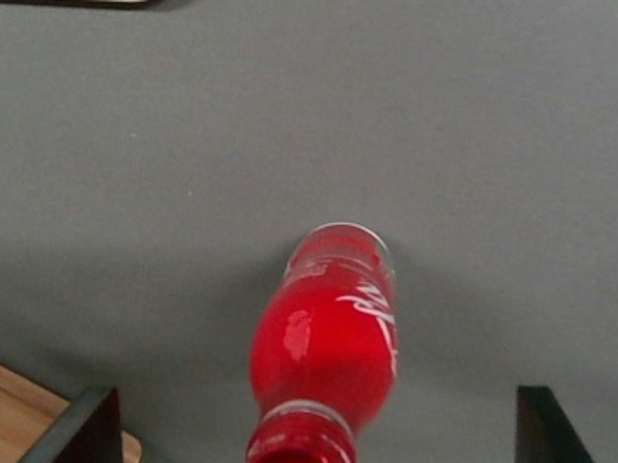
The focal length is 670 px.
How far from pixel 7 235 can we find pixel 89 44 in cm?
10.6

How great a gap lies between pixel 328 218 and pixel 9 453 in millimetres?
172

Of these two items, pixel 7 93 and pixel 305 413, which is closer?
pixel 305 413

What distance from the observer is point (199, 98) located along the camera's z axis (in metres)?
0.328

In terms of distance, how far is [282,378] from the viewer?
21.1cm

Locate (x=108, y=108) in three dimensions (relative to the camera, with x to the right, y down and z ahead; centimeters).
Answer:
(-9.8, -6.1, 33.2)

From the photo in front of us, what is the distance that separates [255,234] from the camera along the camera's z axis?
34.1 cm

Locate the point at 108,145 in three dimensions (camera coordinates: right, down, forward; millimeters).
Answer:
(-99, -43, 337)

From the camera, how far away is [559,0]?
0.305 m

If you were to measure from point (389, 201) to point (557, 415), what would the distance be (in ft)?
0.699

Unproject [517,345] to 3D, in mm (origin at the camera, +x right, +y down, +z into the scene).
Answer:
(107, 58, 343)

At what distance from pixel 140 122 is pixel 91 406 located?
220 mm

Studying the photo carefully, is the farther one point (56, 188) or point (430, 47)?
point (56, 188)

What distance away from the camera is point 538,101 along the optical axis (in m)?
0.316

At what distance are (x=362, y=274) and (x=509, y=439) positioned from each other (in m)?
0.160

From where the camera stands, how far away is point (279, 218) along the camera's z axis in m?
0.338

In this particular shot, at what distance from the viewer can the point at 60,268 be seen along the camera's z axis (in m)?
0.353

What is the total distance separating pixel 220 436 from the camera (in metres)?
0.366

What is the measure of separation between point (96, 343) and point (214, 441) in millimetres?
80

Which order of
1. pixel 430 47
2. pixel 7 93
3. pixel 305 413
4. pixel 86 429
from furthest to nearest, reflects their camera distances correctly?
pixel 7 93, pixel 430 47, pixel 305 413, pixel 86 429

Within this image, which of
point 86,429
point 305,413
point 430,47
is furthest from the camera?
point 430,47

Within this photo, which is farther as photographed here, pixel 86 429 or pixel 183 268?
pixel 183 268

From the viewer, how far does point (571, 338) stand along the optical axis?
1.117 ft
